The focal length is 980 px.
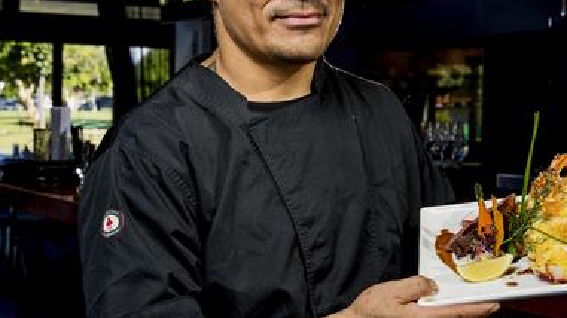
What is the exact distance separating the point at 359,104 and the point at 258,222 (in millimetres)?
318

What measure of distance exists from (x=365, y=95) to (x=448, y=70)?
5325mm

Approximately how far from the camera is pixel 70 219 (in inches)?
145

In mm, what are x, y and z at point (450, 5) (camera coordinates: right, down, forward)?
(1182, -1092, 6879)

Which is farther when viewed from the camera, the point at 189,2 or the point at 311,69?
the point at 189,2

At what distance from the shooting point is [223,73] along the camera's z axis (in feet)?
5.30

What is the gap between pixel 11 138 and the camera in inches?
443

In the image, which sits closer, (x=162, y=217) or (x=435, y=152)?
(x=162, y=217)

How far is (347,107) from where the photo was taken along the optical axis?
5.51ft

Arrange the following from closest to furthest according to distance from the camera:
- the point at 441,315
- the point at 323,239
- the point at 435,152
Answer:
the point at 441,315 → the point at 323,239 → the point at 435,152

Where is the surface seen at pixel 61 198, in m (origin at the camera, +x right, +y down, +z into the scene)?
(-0.84, 0.15, 3.78)

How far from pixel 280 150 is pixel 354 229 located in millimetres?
174

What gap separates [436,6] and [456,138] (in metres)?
1.43

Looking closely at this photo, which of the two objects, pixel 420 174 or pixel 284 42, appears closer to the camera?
pixel 284 42

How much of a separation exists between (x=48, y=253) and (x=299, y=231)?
5695mm

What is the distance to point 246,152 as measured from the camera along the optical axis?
1546mm

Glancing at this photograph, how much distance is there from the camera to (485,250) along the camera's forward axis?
1.50 metres

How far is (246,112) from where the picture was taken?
157 centimetres

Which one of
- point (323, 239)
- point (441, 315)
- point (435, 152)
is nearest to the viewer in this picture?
point (441, 315)

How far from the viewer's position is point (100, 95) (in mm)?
11755

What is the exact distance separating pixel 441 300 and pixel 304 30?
464mm

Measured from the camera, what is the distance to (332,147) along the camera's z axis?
1619mm

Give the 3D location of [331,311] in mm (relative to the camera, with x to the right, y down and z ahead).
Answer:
(74, 236, 1533)
